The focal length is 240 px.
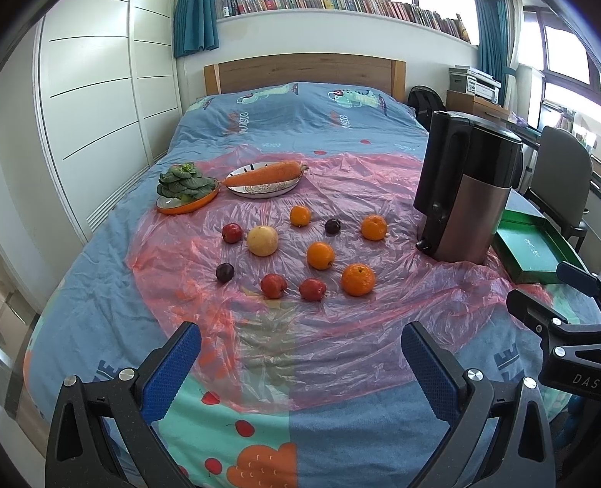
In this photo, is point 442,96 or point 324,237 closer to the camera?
point 324,237

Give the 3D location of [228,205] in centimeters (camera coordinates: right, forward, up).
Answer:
(-15.3, 48.3, 8.4)

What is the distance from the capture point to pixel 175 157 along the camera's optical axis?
849 millimetres

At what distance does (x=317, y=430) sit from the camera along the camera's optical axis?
0.557ft

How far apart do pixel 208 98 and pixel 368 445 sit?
1706mm

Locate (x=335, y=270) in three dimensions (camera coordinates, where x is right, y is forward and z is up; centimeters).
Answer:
(5.0, 33.8, -3.8)

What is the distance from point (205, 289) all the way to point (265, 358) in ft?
0.44

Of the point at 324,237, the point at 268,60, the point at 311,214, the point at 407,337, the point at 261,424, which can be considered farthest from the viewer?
the point at 268,60

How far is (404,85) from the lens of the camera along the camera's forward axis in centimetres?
143.1

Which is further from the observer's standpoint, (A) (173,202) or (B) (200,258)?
(A) (173,202)

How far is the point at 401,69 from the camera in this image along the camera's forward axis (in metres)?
1.35

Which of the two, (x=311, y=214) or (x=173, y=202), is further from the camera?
(x=173, y=202)

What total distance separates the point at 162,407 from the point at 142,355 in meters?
0.24

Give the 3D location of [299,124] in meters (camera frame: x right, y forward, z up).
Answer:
(-0.002, 1.060, 0.593)

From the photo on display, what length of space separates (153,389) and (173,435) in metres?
0.19

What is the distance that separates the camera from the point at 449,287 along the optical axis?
0.29 meters

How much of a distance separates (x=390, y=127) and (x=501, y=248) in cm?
105.2

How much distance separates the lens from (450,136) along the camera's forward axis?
221mm

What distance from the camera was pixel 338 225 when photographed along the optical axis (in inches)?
15.54

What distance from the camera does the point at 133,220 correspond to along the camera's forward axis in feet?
1.55

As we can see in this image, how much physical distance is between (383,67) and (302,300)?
1909mm

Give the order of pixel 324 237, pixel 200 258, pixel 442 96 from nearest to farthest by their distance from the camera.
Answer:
pixel 200 258
pixel 324 237
pixel 442 96

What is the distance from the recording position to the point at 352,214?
42.9cm
